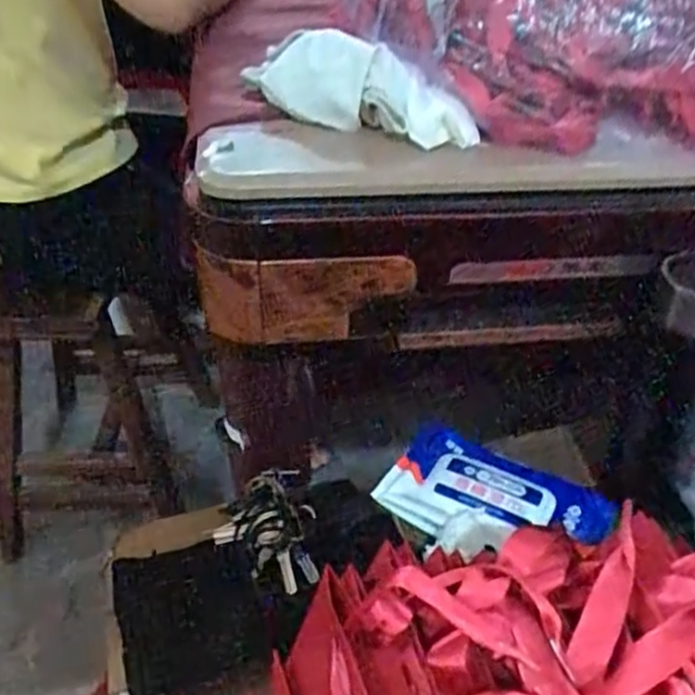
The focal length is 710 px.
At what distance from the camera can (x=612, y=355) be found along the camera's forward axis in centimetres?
51.8

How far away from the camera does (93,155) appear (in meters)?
0.794

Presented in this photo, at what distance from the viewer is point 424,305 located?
0.492 m

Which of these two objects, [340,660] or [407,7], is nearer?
[340,660]

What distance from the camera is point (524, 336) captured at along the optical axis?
51.6cm

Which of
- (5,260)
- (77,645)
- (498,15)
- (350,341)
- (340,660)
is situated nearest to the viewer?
(340,660)

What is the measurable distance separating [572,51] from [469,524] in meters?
0.324

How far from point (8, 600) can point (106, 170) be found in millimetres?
623

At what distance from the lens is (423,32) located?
461mm

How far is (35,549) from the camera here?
104.9 cm

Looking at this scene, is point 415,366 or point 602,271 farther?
point 415,366

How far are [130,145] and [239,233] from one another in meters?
0.431

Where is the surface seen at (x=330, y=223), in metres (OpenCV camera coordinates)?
(-0.011, -0.077, 0.442)

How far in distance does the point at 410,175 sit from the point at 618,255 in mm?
150

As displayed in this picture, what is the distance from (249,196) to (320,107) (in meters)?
0.082

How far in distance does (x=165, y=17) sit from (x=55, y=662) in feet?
2.647

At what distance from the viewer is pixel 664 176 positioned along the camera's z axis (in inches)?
18.27

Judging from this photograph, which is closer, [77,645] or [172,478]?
[77,645]

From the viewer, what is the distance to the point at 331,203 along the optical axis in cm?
43.8

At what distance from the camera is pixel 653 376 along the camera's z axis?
1.698 ft

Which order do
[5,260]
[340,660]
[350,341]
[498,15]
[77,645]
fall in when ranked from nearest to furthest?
[340,660]
[498,15]
[350,341]
[77,645]
[5,260]

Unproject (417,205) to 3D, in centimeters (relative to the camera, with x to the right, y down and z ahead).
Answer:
(4.4, -9.0, 44.8)

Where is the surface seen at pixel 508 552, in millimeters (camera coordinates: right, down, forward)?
(89, 113, 393)
